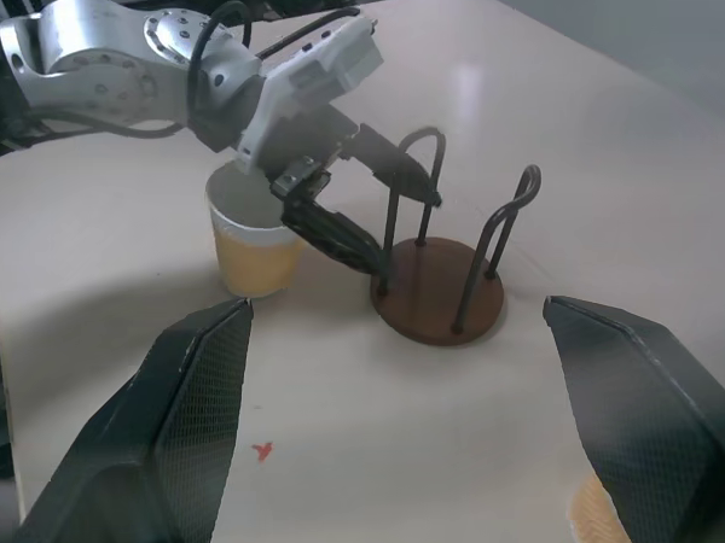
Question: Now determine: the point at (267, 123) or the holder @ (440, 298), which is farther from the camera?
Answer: the holder @ (440, 298)

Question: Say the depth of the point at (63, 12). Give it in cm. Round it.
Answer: 26 centimeters

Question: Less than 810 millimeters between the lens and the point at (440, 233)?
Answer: yep

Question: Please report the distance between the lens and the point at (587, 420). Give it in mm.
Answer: 87 millimeters

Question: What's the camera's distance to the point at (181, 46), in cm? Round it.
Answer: 28 centimeters

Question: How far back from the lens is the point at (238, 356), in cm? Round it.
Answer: 9 centimeters

